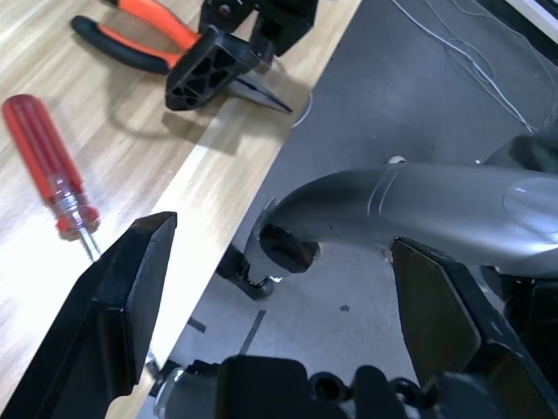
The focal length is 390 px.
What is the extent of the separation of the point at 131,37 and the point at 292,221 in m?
0.294

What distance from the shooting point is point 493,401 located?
66 mm

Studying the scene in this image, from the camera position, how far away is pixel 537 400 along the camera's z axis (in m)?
0.074

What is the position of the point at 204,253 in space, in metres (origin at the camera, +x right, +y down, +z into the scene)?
(-0.049, 0.028, 0.254)

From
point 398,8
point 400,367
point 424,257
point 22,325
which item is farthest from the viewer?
point 398,8

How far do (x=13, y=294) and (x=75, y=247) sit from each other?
40 millimetres

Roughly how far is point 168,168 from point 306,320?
2.316ft

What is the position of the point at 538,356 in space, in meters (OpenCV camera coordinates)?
(0.182, 0.103, 0.279)

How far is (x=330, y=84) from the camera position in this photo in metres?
1.182

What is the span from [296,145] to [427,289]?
0.967 meters

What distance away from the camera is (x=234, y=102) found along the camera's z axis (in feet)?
1.004

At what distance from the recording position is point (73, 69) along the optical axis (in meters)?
0.268

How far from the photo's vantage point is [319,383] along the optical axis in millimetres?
65

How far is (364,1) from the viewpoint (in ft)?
4.602

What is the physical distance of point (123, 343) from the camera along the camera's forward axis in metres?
0.079

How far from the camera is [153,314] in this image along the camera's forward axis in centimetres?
9.9

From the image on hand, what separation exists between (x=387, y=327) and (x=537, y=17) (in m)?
1.541

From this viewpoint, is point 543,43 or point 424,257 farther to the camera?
point 543,43

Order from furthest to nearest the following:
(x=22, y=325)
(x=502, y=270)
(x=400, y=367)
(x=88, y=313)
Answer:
(x=400, y=367) > (x=502, y=270) > (x=22, y=325) > (x=88, y=313)

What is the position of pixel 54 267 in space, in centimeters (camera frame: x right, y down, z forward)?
(-13.0, 3.3, 22.0)

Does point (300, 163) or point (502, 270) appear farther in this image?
point (300, 163)

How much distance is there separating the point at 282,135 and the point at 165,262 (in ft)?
0.709

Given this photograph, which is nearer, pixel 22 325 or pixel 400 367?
pixel 22 325
